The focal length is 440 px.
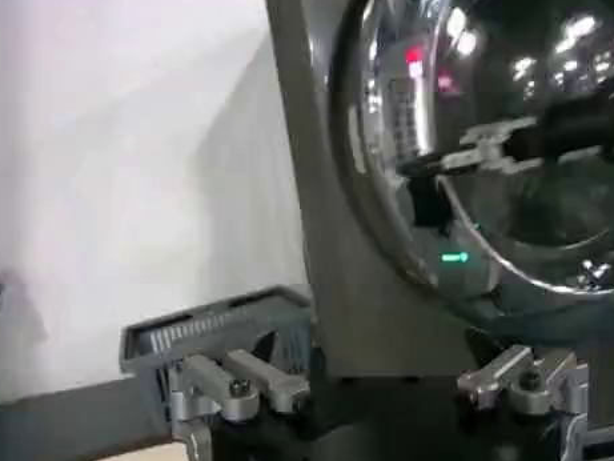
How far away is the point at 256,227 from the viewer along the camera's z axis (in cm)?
130.4

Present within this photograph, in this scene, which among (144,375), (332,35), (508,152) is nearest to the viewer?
(508,152)

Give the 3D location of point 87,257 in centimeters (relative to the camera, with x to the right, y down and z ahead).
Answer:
(-62.1, 7.8, 132.1)

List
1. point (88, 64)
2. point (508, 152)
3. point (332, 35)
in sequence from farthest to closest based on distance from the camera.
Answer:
point (88, 64) → point (332, 35) → point (508, 152)

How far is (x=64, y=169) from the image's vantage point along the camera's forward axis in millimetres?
1287

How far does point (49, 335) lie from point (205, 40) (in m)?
0.953

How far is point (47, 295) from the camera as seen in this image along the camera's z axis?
4.375 feet

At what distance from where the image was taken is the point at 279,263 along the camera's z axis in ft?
4.280

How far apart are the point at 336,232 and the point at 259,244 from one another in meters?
0.784

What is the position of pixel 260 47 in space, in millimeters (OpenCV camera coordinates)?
(-126, -510, 1249)

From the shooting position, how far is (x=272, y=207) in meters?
1.297

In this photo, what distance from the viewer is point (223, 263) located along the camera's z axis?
131.8 centimetres

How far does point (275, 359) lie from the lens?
3.146 ft

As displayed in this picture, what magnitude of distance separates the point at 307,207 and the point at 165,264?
878 millimetres

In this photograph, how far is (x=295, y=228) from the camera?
1.295 meters

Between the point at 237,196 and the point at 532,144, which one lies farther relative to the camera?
the point at 237,196

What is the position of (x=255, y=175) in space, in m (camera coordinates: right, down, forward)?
(-0.145, -0.158, 1.289)

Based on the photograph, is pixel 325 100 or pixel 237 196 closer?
pixel 325 100

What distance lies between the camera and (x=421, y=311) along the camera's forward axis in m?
0.535

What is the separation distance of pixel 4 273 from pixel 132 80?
0.650 m

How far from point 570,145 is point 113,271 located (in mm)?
1272

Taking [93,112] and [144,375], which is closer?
[144,375]

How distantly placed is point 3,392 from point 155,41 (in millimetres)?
1098
